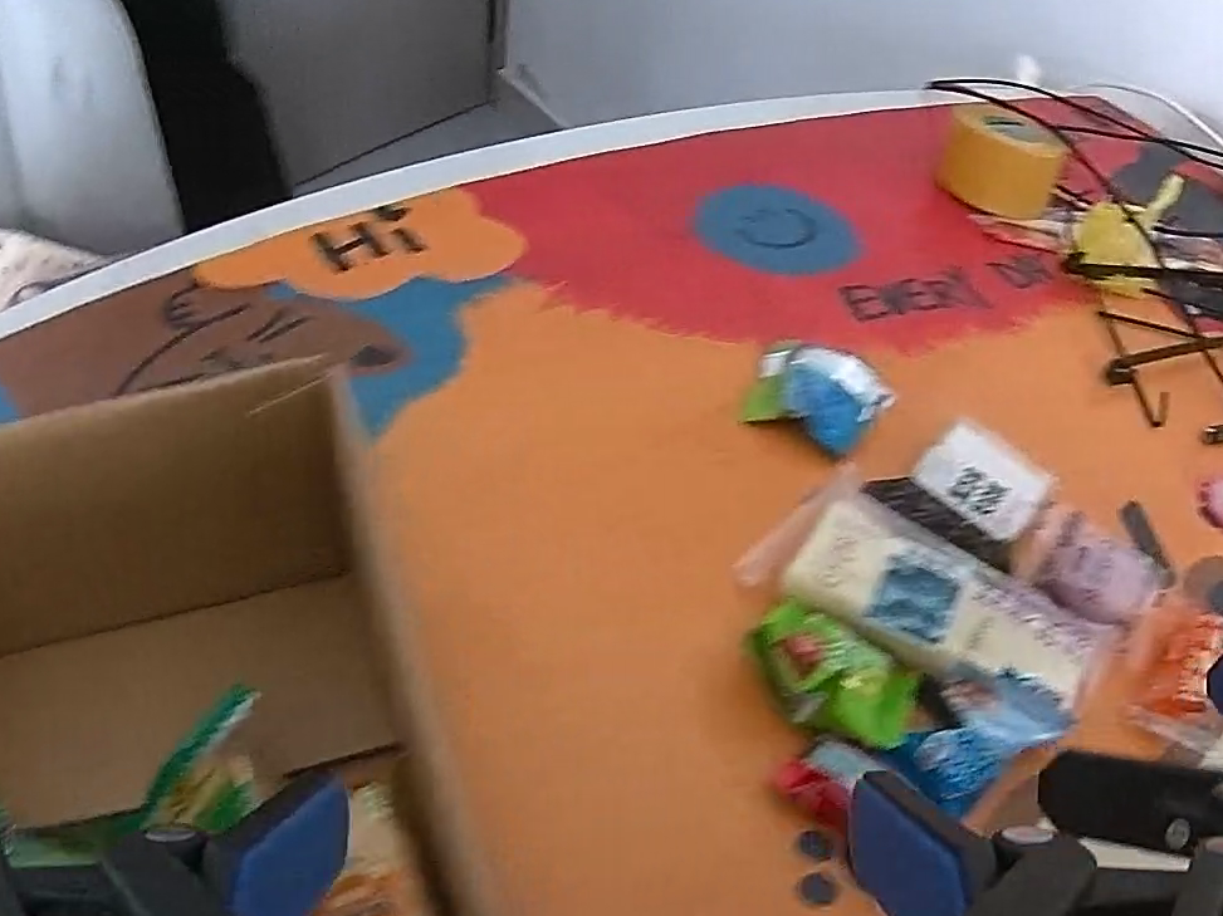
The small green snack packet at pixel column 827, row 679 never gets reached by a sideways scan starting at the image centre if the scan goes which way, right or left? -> left
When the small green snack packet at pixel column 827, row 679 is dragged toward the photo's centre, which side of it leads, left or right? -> left
